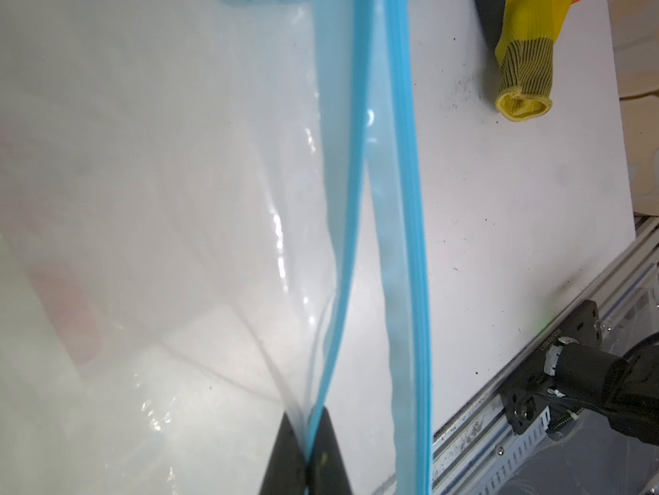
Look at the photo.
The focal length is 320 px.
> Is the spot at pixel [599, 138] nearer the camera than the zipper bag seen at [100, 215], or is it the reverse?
The zipper bag seen at [100, 215]
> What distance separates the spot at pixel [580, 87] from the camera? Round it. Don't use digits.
Forty-two centimetres
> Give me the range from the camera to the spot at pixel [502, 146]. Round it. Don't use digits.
Thirty-six centimetres
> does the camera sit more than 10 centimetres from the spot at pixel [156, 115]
Yes
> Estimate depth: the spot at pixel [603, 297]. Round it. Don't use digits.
Forty-nine centimetres
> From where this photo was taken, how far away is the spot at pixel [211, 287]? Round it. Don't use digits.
Twenty-three centimetres
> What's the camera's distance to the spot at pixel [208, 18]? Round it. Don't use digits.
Twenty-one centimetres
